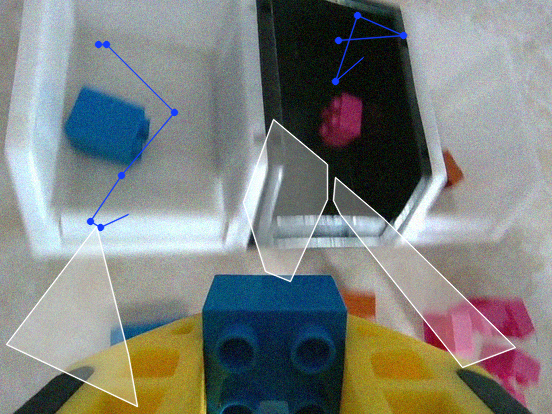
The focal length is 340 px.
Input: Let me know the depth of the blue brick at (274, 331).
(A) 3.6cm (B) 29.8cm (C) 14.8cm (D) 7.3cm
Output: D
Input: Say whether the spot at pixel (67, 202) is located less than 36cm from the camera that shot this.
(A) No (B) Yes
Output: B
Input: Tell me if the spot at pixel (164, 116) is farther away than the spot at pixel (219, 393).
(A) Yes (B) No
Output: A
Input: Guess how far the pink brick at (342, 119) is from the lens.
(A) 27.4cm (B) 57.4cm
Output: A
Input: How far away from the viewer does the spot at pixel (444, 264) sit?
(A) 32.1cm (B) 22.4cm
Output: A
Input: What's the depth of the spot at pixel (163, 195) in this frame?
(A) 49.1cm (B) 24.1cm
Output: B
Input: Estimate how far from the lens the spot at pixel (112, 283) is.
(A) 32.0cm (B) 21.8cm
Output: B
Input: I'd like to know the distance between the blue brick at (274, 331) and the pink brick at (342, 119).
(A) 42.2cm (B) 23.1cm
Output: B
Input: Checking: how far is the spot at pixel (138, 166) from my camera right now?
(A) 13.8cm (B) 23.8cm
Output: B
